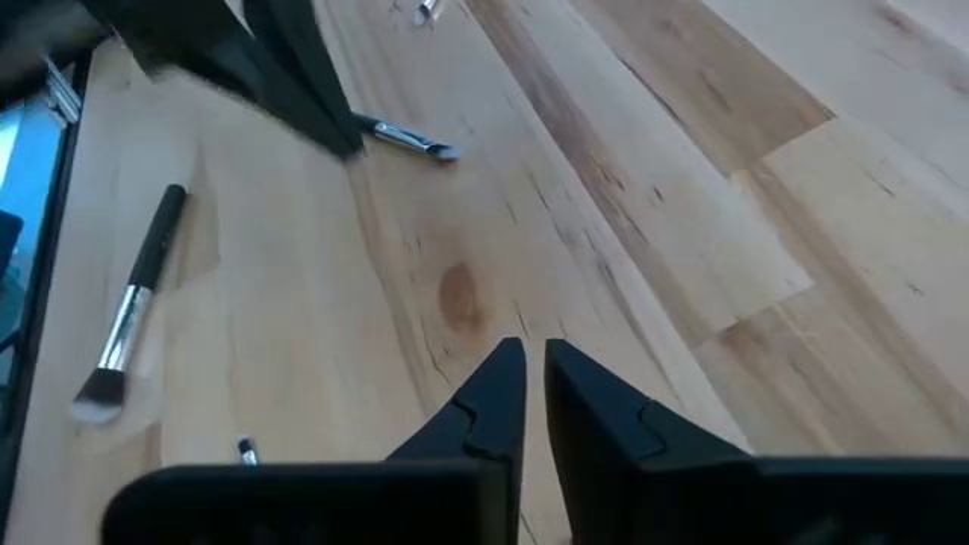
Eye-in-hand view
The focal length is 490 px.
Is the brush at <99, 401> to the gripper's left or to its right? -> Confirmed: left.
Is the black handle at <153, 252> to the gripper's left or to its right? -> Confirmed: left.
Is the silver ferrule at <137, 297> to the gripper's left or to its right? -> Confirmed: left.
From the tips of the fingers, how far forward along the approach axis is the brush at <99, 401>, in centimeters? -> Around 9.9 centimeters to go.
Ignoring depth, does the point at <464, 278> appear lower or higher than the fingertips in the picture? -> In the picture, the point at <464, 278> appears higher than the fingertips.
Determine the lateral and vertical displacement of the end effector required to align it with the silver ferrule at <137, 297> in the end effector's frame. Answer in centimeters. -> The gripper should go 20.5 centimeters to the left and 5.0 centimeters down.
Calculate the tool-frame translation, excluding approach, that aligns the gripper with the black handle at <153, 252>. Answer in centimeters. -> To center the black handle at <153, 252> on the tool axis, the gripper moves 20.3 centimeters to the left and 3.0 centimeters down.
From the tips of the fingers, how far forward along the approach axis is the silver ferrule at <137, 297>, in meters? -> 0.146 meters more.
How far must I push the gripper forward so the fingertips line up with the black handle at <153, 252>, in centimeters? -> About 16.5 centimeters, forward only.
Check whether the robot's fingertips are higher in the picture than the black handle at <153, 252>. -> No.
